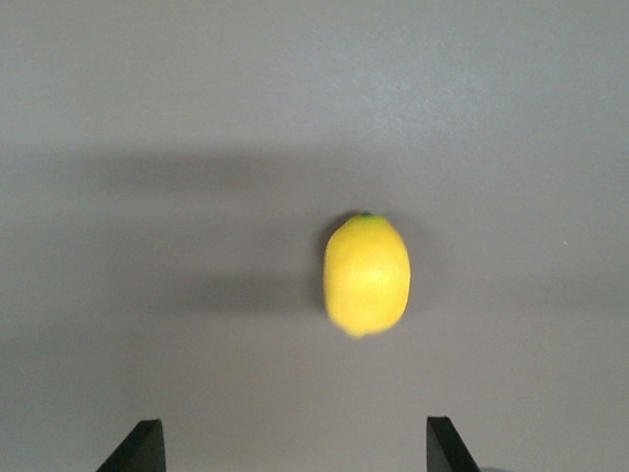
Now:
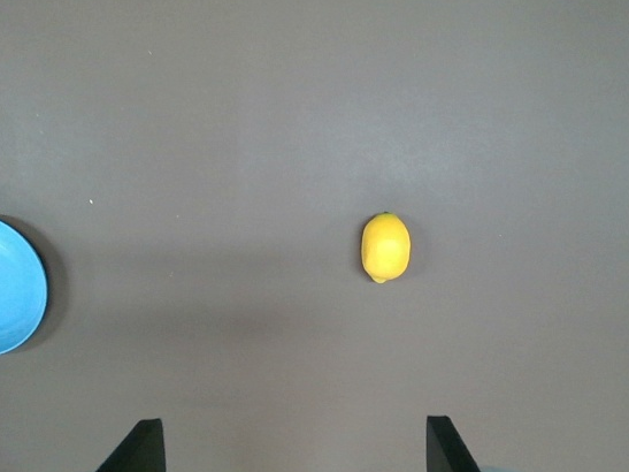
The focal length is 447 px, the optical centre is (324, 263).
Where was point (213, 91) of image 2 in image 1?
out of view
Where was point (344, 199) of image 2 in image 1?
[292, 187]
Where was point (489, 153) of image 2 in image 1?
[557, 96]
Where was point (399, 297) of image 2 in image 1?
[392, 346]
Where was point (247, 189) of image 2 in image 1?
[118, 174]
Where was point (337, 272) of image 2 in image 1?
[287, 309]
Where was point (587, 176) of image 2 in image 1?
out of view
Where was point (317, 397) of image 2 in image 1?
out of view
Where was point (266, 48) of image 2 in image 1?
out of view
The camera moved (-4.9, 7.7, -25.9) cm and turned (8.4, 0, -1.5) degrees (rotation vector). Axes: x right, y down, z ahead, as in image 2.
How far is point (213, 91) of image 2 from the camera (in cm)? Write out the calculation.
Match in image 1: out of view, so can't triangulate
Depth: about 57.5 cm
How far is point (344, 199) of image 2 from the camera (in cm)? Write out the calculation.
Match in image 1: (292, 187)
Lens distortion: small
With the camera's turn undone = (292, 187) rotated by (-8.4, 0, 1.5) degrees = (294, 252)
Disparity in y = 252 - 199 = 53 px
Pixels from centre = 252 - 263 = -11 px
Depth = (focal length * move down - pixels from centre * move ahead) / disparity = (447 * 7.7 - (-11) * (-25.9)) / 53 = (3441.9 - 284.9) / 53 = 3157 / 53 = 59.6 cm
